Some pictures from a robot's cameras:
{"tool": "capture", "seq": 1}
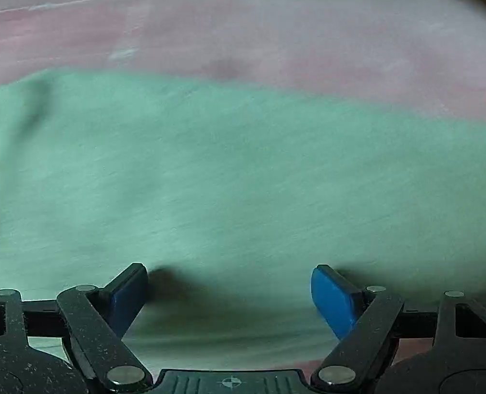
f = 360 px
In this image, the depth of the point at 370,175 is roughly 21.9 centimetres.
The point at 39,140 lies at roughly 21.4 centimetres from the camera.
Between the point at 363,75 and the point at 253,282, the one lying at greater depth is the point at 363,75.
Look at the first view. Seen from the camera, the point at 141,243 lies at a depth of 17.0 centimetres.
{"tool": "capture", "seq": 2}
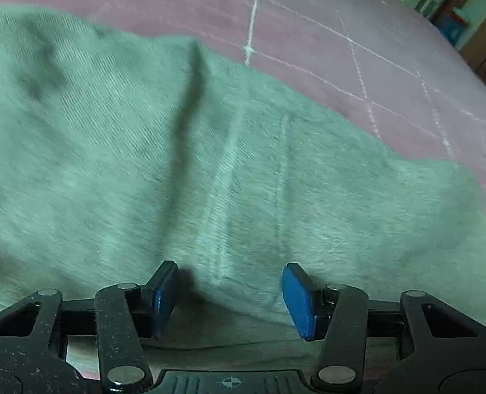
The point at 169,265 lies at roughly 13.7 centimetres from the camera.
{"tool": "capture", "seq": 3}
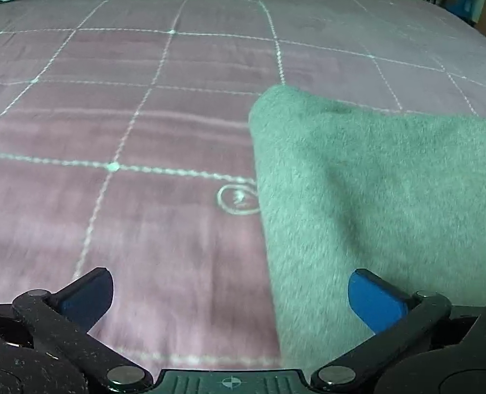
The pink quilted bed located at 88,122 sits 30.8 centimetres from the camera.
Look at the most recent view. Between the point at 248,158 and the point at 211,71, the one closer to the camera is the point at 248,158.
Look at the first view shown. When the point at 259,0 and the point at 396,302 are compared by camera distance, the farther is the point at 259,0.
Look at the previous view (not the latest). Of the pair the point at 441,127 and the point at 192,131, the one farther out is the point at 441,127.
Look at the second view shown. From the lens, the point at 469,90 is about 66.4 centimetres away.
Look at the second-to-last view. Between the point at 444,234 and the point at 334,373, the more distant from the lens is the point at 444,234.
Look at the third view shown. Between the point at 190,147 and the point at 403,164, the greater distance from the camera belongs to the point at 190,147.
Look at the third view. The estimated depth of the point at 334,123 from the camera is 26.0 centimetres.
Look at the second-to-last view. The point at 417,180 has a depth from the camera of 24.9 centimetres.
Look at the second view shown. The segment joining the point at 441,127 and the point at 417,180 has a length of 24.6 centimetres.
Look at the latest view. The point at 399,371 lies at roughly 6.1 centimetres from the camera.
